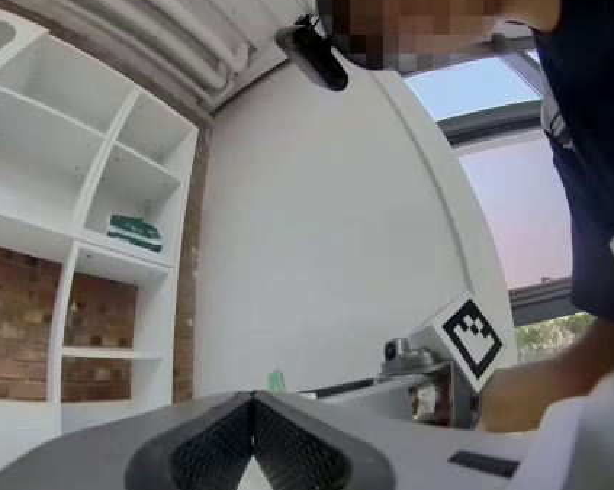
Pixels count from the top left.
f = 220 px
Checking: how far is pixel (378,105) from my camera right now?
36.3 in
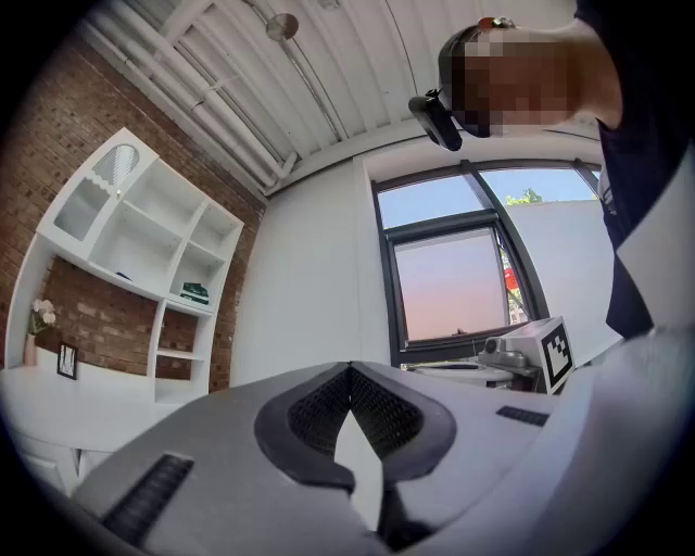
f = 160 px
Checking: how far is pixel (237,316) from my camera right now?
47.5 in
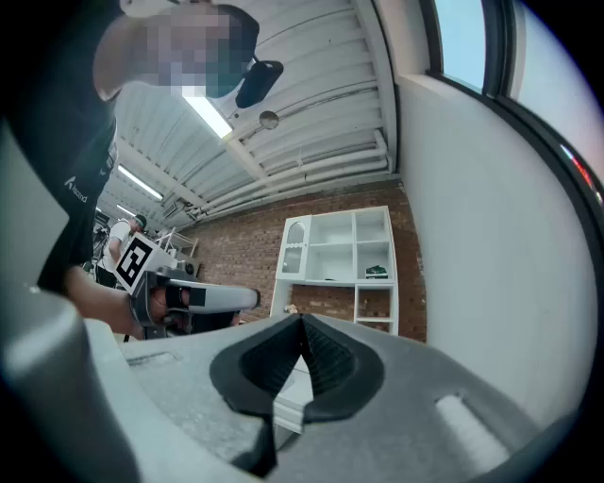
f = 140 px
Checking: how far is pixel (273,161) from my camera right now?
84.0 in
